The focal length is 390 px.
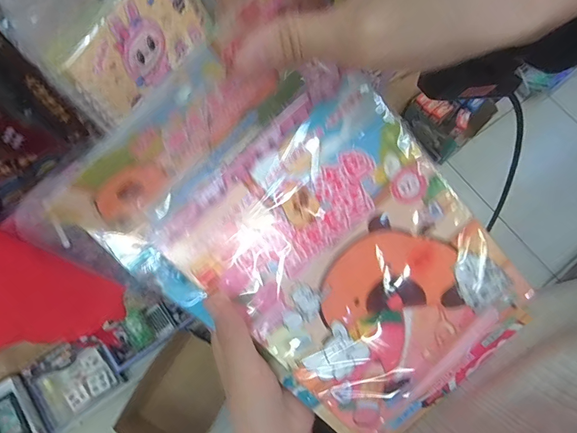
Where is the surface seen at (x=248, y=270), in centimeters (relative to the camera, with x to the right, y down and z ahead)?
(-2.1, 3.0, 21.3)

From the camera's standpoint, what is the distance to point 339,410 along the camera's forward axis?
23.2 centimetres

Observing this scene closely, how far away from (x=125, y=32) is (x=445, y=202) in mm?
232

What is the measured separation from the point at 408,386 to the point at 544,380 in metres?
0.072

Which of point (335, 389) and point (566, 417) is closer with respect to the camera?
point (566, 417)

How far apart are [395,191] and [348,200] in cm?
2.6

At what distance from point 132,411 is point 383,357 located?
1.058 m

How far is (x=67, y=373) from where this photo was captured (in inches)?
49.67

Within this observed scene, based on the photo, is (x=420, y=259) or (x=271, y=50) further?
(x=420, y=259)

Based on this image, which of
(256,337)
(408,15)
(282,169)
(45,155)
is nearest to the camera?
(408,15)

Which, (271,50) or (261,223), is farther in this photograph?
(261,223)

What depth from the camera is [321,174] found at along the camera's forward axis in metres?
0.204

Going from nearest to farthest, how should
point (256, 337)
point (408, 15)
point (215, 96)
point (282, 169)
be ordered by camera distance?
point (408, 15)
point (215, 96)
point (282, 169)
point (256, 337)

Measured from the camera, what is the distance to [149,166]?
16.9cm

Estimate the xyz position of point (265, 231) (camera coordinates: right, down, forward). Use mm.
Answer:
(-12, 8, 209)

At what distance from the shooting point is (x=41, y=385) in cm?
124.5

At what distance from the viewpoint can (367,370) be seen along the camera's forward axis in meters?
0.228

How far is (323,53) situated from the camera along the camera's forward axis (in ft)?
0.483

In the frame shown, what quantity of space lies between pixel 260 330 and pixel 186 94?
133mm

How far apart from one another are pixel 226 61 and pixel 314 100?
0.179 feet

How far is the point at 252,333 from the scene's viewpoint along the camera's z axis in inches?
8.69

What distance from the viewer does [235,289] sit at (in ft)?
0.704

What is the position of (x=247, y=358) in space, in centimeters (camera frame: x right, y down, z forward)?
(-2.3, 8.0, 21.8)
